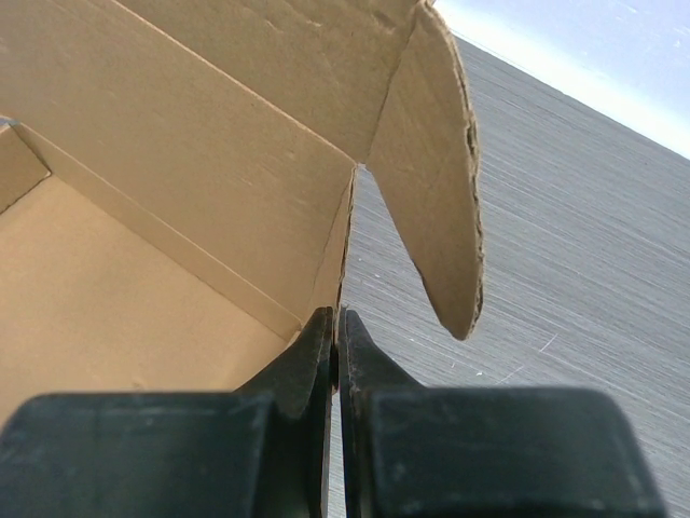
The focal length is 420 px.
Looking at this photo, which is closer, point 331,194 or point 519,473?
point 519,473

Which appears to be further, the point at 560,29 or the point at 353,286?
the point at 560,29

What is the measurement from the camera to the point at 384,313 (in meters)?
0.376

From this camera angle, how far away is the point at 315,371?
89 millimetres

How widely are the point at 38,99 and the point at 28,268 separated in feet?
0.457

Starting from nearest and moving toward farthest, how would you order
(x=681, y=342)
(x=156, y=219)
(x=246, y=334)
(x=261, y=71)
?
(x=261, y=71) → (x=156, y=219) → (x=246, y=334) → (x=681, y=342)

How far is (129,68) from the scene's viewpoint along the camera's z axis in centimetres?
18.0

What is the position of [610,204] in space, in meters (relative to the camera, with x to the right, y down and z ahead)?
(0.309, -0.068, 0.478)

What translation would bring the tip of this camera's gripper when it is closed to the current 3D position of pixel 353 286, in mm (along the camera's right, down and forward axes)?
(15, 2, 229)

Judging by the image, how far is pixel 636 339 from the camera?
0.427 meters

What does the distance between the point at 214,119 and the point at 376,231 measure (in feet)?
0.799

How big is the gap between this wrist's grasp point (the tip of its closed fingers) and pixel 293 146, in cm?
6.5

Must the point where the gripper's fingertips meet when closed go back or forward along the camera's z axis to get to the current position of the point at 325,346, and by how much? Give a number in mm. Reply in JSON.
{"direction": "back", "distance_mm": 44}

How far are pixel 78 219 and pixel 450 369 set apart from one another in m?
0.338

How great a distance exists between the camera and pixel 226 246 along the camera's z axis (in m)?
0.270

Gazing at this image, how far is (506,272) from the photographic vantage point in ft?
1.371

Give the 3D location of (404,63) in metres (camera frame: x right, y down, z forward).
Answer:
(0.017, -0.052, 0.109)

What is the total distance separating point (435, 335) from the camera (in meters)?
0.380

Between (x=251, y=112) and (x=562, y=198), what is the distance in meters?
0.414

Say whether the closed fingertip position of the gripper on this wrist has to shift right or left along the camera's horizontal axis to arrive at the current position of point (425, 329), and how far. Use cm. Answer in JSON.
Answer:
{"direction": "right", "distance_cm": 7.9}

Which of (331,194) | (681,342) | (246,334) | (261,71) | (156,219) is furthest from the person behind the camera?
(681,342)

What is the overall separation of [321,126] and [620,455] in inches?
5.22

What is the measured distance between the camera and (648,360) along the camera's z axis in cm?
42.2

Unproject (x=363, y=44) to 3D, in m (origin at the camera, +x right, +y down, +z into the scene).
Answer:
(0.007, -0.058, 0.112)

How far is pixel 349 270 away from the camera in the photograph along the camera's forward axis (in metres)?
0.384

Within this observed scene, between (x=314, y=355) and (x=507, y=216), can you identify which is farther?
(x=507, y=216)

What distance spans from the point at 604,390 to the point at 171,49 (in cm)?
44.6
